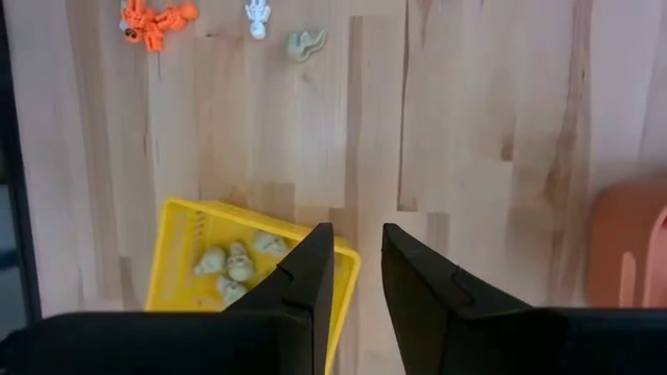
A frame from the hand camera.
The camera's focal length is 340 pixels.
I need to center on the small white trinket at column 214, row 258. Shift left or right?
left
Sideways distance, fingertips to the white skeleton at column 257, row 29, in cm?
left: 6.8 cm
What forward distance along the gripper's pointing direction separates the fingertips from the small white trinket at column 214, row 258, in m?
0.157 m
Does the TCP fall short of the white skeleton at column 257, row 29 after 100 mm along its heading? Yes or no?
yes
